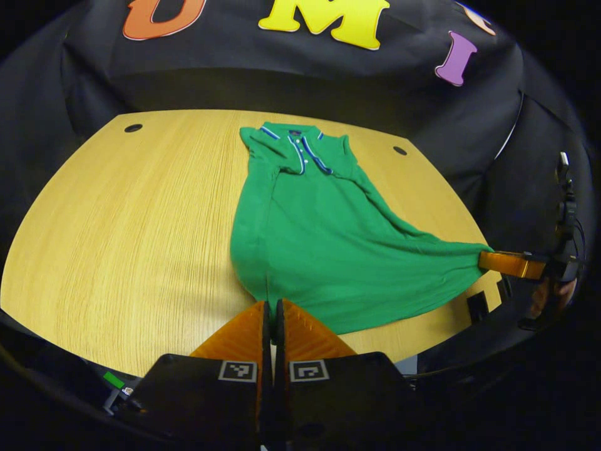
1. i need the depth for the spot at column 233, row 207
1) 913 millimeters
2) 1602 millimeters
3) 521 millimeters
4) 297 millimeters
4) 297 millimeters
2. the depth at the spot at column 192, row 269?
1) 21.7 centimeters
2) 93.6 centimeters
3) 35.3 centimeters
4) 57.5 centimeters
1) 21.7 centimeters
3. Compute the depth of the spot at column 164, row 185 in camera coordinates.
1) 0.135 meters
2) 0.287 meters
2) 0.287 meters
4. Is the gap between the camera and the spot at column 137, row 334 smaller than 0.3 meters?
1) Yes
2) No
1) Yes
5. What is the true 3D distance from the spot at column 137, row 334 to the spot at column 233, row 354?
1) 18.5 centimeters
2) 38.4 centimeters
1) 18.5 centimeters
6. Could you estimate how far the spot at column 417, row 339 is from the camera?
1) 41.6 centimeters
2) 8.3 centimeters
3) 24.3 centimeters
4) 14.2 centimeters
3) 24.3 centimeters
